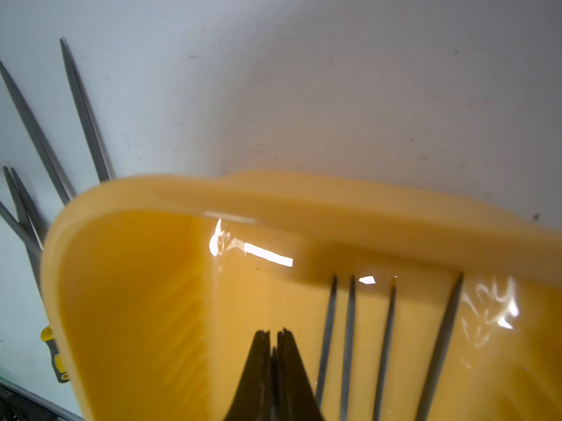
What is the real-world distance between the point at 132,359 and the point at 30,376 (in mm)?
312

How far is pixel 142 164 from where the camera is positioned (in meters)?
0.121

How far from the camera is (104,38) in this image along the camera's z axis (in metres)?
0.104

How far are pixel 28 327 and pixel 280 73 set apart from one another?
1.060ft

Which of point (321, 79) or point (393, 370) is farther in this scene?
point (393, 370)

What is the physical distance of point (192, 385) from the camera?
0.135m

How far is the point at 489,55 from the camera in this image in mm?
76

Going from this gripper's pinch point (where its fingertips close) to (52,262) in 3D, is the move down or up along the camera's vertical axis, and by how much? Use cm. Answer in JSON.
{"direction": "up", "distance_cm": 3.7}

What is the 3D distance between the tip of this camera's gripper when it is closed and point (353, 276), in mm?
45

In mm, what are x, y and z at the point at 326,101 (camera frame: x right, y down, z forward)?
(17, -39, 90)

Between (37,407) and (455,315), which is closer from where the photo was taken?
(455,315)

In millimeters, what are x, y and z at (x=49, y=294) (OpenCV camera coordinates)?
(-64, 22, 61)

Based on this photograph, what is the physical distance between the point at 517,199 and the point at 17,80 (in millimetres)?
241

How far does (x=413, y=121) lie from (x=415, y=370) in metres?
0.105

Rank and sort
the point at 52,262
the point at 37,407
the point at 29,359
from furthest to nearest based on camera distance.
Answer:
the point at 37,407
the point at 29,359
the point at 52,262

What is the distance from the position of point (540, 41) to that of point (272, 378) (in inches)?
4.71

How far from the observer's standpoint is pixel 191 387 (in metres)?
0.135

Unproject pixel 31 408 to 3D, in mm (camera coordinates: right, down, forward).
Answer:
(-312, 230, 278)

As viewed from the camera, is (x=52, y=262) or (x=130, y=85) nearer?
(x=52, y=262)

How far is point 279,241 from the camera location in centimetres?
11.3

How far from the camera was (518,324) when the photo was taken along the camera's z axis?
96 millimetres

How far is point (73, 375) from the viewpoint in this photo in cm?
7.4

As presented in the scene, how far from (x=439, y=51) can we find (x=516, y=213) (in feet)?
0.192

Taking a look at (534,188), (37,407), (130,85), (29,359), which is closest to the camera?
(534,188)

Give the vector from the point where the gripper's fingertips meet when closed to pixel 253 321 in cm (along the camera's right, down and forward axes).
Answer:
(-1.1, 0.8, 3.8)

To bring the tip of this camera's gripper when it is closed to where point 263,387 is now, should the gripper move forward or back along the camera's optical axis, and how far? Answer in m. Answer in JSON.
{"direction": "back", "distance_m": 0.028}

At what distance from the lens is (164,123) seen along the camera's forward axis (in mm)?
110
